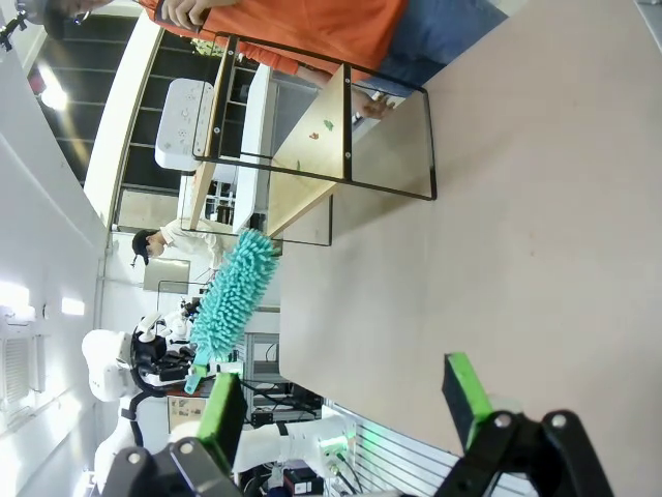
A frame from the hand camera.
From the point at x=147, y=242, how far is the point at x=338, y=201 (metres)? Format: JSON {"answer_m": 1.93}
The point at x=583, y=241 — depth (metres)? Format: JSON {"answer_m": 0.32}
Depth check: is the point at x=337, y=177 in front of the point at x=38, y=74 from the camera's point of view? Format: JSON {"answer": true}
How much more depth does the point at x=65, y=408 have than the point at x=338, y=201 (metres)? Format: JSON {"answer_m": 2.47}
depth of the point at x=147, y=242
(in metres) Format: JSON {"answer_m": 2.33}
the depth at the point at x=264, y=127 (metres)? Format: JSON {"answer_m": 2.37}
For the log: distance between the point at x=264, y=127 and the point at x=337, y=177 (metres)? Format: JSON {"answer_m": 2.06}
